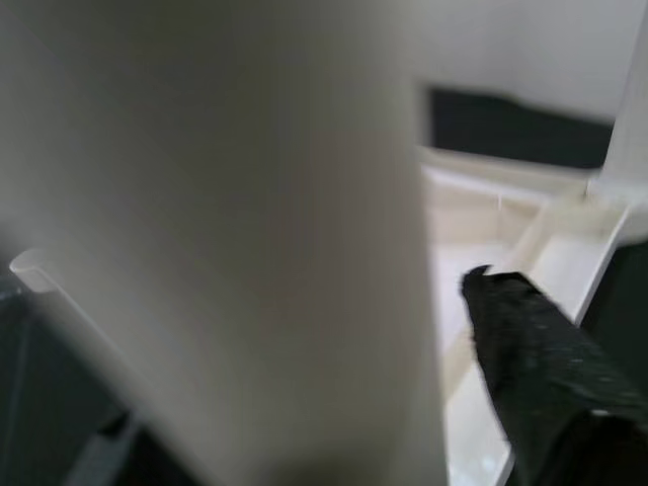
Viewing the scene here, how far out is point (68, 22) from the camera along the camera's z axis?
0.065 meters

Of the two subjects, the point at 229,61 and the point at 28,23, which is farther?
the point at 28,23

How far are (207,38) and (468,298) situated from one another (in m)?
0.072

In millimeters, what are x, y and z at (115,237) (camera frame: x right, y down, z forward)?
(-39, 0, 76)

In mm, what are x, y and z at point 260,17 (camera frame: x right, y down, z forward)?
(-11, -37, 68)

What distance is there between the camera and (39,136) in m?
0.081

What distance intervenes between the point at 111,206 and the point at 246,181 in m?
0.024

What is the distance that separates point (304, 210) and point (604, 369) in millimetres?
54

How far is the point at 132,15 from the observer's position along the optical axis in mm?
63

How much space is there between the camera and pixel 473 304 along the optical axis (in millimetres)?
88

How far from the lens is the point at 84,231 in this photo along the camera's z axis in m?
0.081

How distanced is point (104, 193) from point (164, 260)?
1.5 centimetres

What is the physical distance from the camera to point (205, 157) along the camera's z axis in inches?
2.44

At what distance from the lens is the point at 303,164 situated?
0.073 m

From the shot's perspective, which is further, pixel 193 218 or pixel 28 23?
pixel 28 23

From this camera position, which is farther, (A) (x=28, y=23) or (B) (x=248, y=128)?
(A) (x=28, y=23)

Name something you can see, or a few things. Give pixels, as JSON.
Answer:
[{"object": "leg", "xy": [253, 232]}]

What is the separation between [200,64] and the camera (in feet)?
0.205
